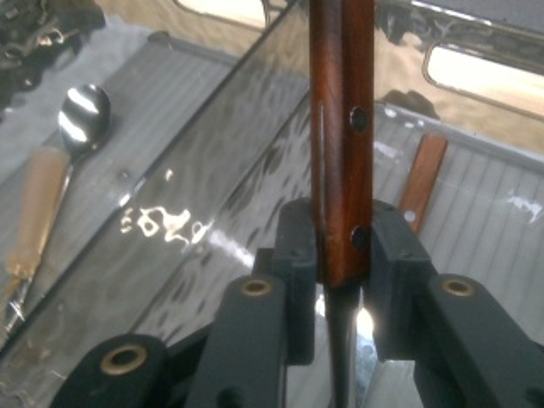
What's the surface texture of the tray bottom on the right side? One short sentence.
It has parallel ridges running along it.
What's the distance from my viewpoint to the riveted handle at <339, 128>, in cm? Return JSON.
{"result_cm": 8.0}
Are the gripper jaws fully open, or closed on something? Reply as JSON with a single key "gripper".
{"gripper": "closed on something"}
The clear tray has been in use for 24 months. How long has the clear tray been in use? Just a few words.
24 months
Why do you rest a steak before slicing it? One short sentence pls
Resting helps the meat hold on to its juices when you cut it.
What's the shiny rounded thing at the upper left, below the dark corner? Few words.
The bowl of a metal spoon
